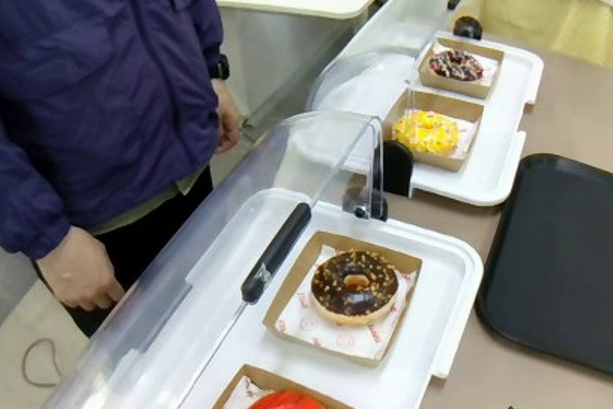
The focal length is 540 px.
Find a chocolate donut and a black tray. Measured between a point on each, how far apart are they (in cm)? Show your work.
Chocolate donut: at (355, 284), depth ≈ 58.3 cm
Black tray: at (586, 274), depth ≈ 61.2 cm
Difference in the image plane ≈ 29.0 cm
Depth difference = 61.2 - 58.3 = 2.9 cm
Total distance = sqrt(difference in the image plane^2 + depth difference^2) = sqrt(29.0^2 + 2.9^2) = 29.1 cm
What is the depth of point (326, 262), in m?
0.598
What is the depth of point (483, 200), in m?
0.667
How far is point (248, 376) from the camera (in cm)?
51.8
